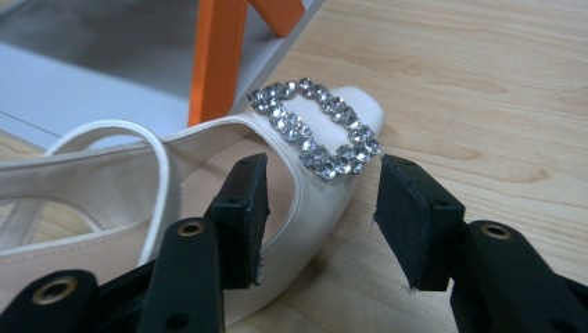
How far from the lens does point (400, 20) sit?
23.8 centimetres

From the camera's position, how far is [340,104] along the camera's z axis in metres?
0.141

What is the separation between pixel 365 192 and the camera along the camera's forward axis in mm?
158

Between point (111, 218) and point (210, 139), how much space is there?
0.057 m

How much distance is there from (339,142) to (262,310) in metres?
0.079

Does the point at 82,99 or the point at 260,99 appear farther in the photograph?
the point at 82,99

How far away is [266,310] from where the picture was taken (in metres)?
0.129

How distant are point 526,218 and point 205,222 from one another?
0.508 ft

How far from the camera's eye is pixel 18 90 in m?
0.203

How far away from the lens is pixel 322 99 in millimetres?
141

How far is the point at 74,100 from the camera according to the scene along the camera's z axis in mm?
196

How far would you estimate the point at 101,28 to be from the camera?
9.44 inches

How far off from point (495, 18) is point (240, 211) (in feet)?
0.877

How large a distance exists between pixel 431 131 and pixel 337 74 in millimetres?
73

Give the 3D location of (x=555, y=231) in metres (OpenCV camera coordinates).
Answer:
(0.124, 0.031, 0.142)

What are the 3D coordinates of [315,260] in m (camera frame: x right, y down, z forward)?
(0.010, 0.044, 0.140)

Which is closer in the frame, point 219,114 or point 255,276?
point 255,276

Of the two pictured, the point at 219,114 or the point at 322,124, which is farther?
the point at 219,114

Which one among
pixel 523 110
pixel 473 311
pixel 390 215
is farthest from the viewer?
pixel 523 110

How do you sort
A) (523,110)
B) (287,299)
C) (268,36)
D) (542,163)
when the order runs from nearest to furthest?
(287,299), (542,163), (523,110), (268,36)

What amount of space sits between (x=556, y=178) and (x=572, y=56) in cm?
10.9

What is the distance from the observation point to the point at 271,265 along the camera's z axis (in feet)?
0.353

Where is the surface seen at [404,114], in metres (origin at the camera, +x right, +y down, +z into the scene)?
(0.068, -0.032, 0.186)
